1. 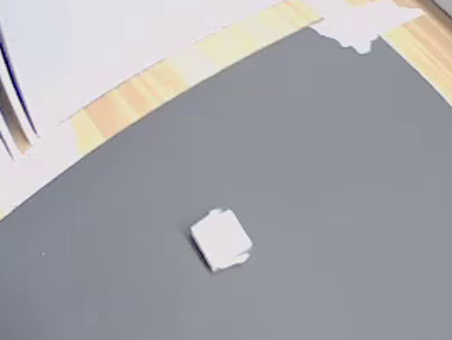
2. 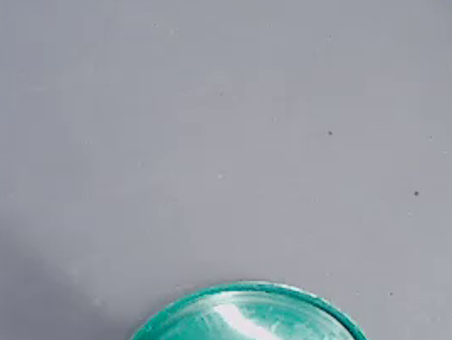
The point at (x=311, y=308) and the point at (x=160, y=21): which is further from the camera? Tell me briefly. The point at (x=160, y=21) is the farther one.
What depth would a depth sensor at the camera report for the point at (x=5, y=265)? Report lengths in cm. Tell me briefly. Approximately 14.2cm.
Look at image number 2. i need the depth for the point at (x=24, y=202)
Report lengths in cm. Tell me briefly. Depth: 14.7cm.
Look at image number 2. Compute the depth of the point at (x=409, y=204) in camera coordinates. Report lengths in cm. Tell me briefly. It's 14.8cm away.
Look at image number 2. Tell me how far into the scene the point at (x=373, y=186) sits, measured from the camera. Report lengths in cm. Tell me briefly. 14.9cm or so.
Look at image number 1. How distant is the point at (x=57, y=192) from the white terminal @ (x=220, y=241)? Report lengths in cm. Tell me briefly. ~10.2cm
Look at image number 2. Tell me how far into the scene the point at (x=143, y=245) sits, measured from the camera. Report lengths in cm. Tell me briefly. Looks like 14.4cm.
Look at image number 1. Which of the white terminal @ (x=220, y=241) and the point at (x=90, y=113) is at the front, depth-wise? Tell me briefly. The white terminal @ (x=220, y=241) is in front.
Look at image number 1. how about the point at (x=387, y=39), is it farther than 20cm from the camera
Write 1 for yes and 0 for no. 1
